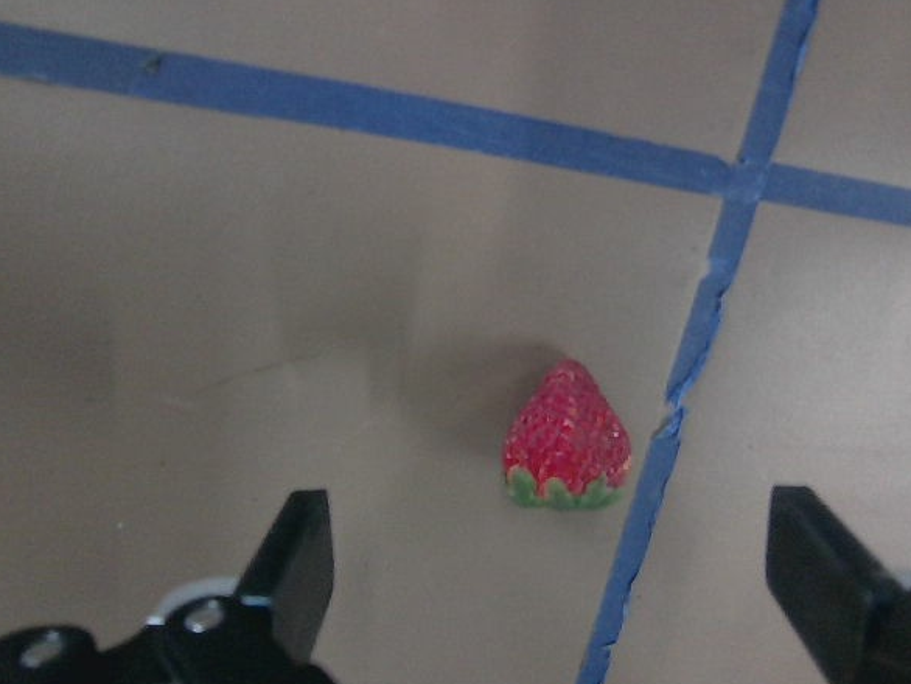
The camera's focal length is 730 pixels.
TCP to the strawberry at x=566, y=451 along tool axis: 1.0cm
